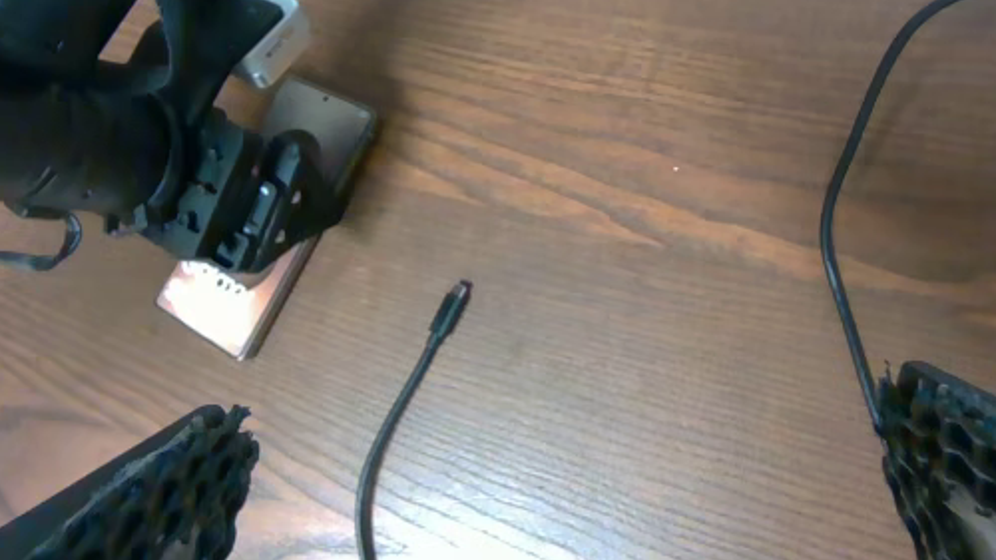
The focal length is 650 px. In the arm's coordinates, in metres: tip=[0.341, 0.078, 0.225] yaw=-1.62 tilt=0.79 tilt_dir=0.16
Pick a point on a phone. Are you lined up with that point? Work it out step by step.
Phone: at (224, 303)
Going straight down, the gripper lands at: (639, 434)
Gap right in the picture ~ -0.232 m
Gap up in the picture ~ 0.068 m
Picture right, in the arm's axes = (cos(yaw), sin(yaw)) = (cos(-1.62), sin(-1.62)) = (-0.049, -0.999)
Picture up, in the arm's axes = (-sin(yaw), cos(yaw)) = (0.999, -0.049)
Move = gap right * picture right + gap up * picture up = -0.232 * (-0.049, -0.999) + 0.068 * (0.999, -0.049) = (0.079, 0.228) m
Target = tip + move = (0.341, 0.078) + (0.079, 0.228) = (0.420, 0.306) m
Distance to move = sqrt(0.079**2 + 0.228**2) = 0.241 m
Lined up (within 0.02 m)? 0.241 >= 0.02, so no
